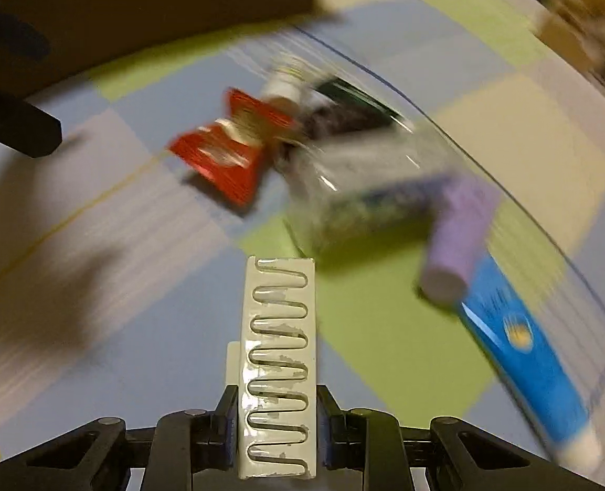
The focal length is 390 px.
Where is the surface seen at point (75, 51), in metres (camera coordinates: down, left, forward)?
(-0.157, 0.167, 0.234)

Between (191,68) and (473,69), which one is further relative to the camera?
(473,69)

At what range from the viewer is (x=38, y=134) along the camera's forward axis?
0.121m

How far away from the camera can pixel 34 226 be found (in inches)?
7.49

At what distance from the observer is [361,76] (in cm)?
28.1

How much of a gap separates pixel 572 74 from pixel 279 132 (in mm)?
412

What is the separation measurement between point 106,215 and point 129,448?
155 millimetres

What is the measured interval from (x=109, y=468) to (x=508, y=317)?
0.201 meters

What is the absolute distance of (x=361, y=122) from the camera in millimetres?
199

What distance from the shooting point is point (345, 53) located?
0.293 m

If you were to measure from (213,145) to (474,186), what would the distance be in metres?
0.159

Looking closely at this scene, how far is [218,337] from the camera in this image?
0.583 ft

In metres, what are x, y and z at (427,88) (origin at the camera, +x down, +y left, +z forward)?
(-0.129, -0.102, 0.287)

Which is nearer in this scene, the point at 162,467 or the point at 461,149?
the point at 162,467

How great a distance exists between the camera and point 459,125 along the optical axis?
273mm

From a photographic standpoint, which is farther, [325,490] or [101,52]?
[101,52]

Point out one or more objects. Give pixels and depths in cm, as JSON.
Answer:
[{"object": "white tag", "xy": [277, 358], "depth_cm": 12.3}]

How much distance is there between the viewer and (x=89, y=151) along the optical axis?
218mm
